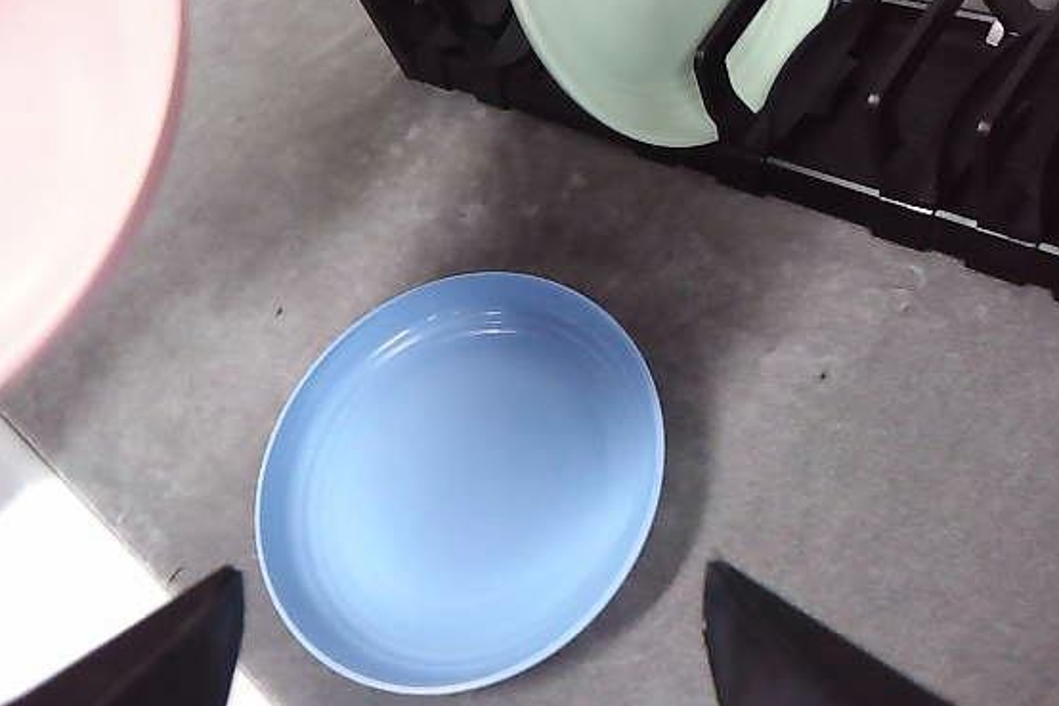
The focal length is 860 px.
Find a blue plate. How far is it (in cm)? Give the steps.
Pixel: (461, 475)
Endpoints: (302, 642), (618, 326)
Apparent span = √((618 − 302)² + (642 − 326)²) = 447 px
Actual span ≈ 19.5 cm
Depth = focal length × actual span / apparent span = 860 × 19.5 / 447 = 37.5 cm
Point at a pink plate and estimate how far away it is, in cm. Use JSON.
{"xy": [16, 71], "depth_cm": 24.6}
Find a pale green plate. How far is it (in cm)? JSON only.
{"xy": [618, 6], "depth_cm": 38.6}
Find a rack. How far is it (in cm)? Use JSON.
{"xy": [910, 121], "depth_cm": 36.9}
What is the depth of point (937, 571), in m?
0.315
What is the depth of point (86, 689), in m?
0.087
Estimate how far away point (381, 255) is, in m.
0.494
